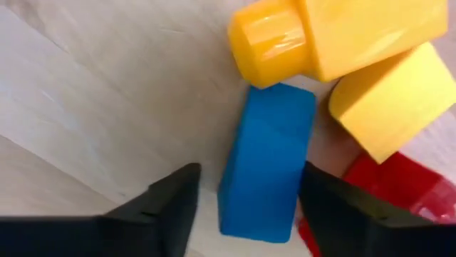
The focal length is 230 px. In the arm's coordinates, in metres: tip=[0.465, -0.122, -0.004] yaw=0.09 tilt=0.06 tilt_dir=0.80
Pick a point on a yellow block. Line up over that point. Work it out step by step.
Yellow block: pixel (335, 36)
Going straight down, the gripper lands at: (251, 168)
Gap right in the image ~ 0.016 m
Gap up in the image ~ 0.057 m
Image right, in the arm's axes = (cos(yaw), sin(yaw)) = (cos(0.09), sin(0.09)) = (0.996, 0.090)
Image up, in the arm's axes = (-sin(yaw), cos(yaw)) = (-0.090, 0.996)
Move = gap right * image right + gap up * image up = 0.016 * (0.996, 0.090) + 0.057 * (-0.090, 0.996) = (0.011, 0.058) m
New position = tip + move = (0.465, -0.122) + (0.011, 0.058) = (0.476, -0.064) m
Length of the move = sqrt(0.011**2 + 0.058**2) = 0.059 m
Lined up before moving (within 0.02 m)? 0.059 >= 0.02, so no
